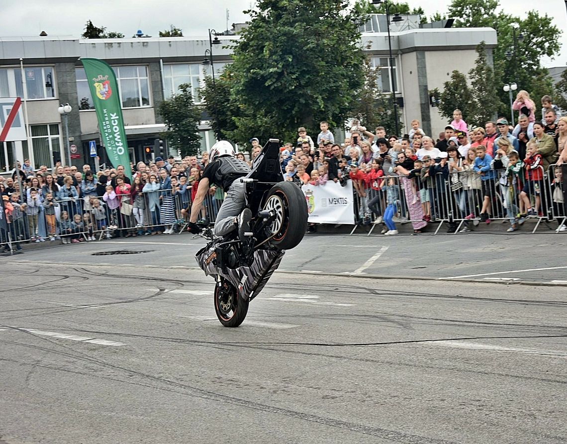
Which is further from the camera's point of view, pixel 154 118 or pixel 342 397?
pixel 154 118

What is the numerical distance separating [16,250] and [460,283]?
1630 centimetres

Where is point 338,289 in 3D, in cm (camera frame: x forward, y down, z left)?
(1148, 91, -74)

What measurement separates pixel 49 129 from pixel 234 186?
49.7 metres

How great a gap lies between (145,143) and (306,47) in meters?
30.3

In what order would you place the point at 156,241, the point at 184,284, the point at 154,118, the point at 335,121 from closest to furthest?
the point at 184,284 → the point at 156,241 → the point at 335,121 → the point at 154,118

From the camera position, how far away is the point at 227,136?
133 feet

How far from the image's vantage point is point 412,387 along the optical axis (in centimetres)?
568

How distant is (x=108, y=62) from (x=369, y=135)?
4080 centimetres

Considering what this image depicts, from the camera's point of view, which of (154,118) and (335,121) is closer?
(335,121)

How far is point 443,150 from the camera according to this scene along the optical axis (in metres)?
19.0

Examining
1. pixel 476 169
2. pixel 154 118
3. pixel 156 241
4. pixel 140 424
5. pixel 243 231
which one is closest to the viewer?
pixel 140 424

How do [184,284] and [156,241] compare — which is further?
[156,241]

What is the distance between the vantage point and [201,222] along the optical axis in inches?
368

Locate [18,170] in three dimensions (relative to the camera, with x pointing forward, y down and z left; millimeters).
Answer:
(24375, -1453, 7546)

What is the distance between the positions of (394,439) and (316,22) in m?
29.3

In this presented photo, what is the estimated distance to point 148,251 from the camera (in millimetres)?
20359

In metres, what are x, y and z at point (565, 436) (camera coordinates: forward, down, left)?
(4.39, 1.10, -1.45)

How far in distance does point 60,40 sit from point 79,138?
6345 millimetres

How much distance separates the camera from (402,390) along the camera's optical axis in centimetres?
562

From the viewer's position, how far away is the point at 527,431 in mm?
4535

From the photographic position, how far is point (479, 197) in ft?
56.9

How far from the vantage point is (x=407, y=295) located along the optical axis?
1034 centimetres
